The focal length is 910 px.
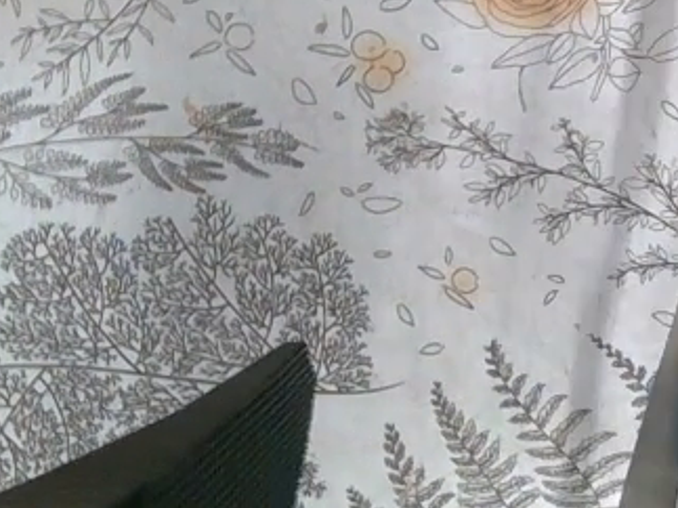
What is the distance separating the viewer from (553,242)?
0.823 feet

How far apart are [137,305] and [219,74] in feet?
0.23

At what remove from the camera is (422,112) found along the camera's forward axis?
25.8cm

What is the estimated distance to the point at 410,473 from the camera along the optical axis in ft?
0.85

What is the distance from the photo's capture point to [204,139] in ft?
0.88

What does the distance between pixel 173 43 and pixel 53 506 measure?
202 mm

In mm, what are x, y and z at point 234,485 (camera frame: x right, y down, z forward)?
(-12, 28, 112)

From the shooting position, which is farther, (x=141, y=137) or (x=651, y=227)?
(x=141, y=137)

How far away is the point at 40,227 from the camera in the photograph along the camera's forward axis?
27.7 cm

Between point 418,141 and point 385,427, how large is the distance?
0.08 meters

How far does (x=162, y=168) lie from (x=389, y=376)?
87 mm

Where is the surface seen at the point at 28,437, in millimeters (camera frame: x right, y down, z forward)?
(-85, 52, 278)

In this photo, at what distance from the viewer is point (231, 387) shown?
0.422 feet

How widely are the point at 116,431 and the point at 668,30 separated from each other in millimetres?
194

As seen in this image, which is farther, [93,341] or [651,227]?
[93,341]

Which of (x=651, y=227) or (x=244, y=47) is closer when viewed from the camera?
(x=651, y=227)

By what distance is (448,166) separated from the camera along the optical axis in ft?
0.84

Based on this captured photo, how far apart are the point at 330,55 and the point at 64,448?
0.13 metres

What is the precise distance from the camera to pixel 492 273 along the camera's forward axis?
0.25 m

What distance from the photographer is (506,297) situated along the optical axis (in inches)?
9.97

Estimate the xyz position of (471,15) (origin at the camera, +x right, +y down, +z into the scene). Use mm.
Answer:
(38, -68, 255)
